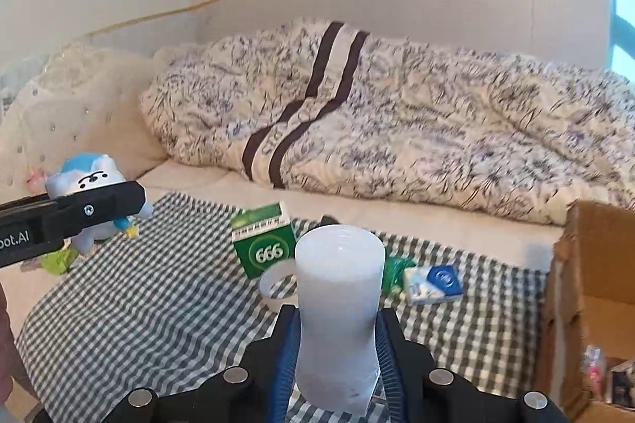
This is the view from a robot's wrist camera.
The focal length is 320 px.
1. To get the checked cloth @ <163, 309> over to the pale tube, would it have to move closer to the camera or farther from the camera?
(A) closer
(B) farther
(A) closer
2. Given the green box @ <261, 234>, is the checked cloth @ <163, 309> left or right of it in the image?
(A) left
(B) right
(A) left
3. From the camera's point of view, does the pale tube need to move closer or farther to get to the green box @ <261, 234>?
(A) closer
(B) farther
(B) farther
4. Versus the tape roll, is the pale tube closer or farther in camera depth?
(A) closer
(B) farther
(A) closer
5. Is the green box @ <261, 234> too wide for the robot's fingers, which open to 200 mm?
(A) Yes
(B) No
(B) No
